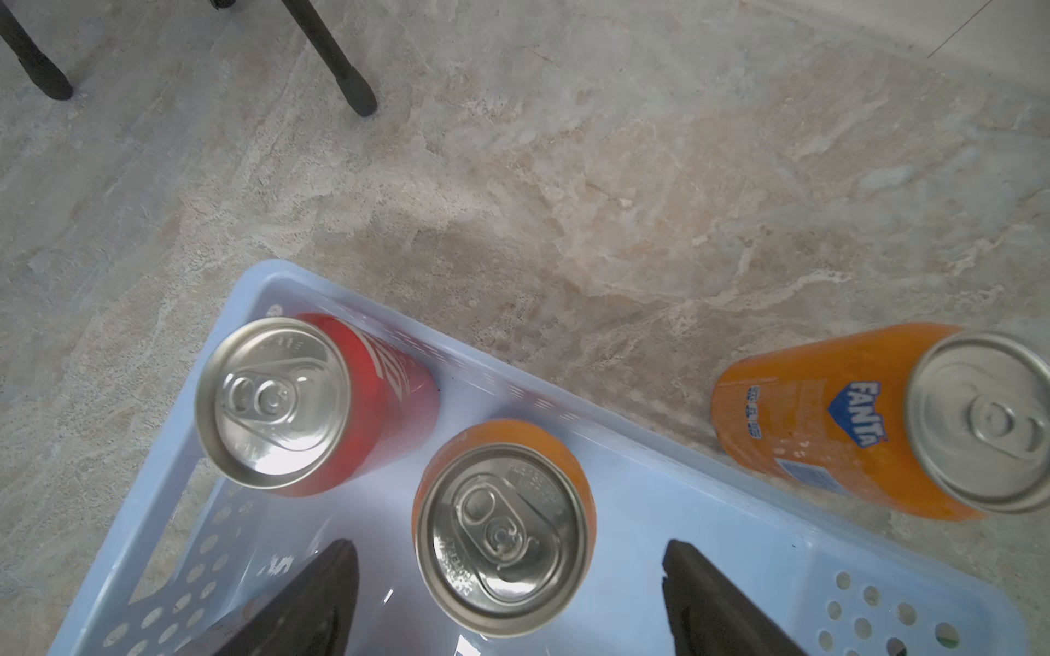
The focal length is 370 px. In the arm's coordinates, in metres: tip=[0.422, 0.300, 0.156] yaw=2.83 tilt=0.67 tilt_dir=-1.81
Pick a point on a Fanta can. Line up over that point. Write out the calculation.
Fanta can: at (841, 420)
Spot straight below the gripper: (514, 533)
Offset right in the picture ≈ 0.118 m
Offset up in the picture ≈ 0.035 m
Picture right, in the arm's axes = (cos(yaw), sin(yaw)) = (cos(2.83), sin(2.83)) = (-0.952, 0.307)
Picture up, in the arm's axes = (-sin(yaw), cos(yaw)) = (-0.307, -0.952)
Move = offset right × picture right + offset up × picture up = 0.118 × (-0.952, 0.307) + 0.035 × (-0.307, -0.952) = (-0.123, 0.003) m
Target = tip + move = (0.422, 0.300) + (-0.123, 0.003) = (0.299, 0.303) m
Distance to move = √((-0.123)² + 0.003²) = 0.123 m
Lined up to begin with (within 0.02 m)? 0.123 ≥ 0.02, so no
